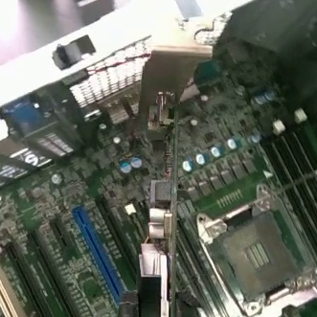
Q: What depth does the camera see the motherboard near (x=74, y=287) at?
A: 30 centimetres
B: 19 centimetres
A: A
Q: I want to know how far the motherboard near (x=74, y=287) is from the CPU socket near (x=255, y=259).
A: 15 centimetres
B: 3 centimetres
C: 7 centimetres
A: A
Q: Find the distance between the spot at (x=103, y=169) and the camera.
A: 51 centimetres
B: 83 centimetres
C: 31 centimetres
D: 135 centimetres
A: C
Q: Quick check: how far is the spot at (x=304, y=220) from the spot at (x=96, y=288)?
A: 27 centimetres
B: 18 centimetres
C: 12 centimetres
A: B
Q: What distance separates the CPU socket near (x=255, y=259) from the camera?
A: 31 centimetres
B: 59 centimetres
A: A
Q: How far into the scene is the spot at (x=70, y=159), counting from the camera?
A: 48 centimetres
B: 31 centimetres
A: B
